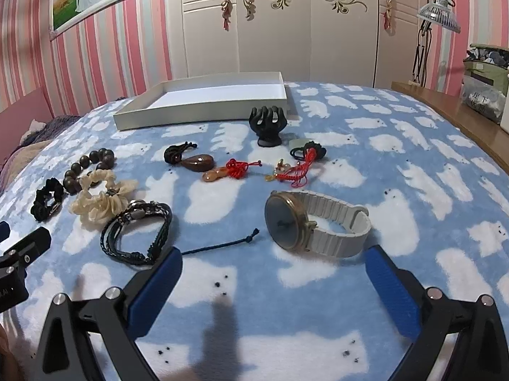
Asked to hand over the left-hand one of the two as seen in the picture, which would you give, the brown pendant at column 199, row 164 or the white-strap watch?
the brown pendant
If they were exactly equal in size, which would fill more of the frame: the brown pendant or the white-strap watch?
the white-strap watch
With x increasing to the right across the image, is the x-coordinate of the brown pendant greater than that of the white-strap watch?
no
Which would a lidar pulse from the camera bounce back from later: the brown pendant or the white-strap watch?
the brown pendant
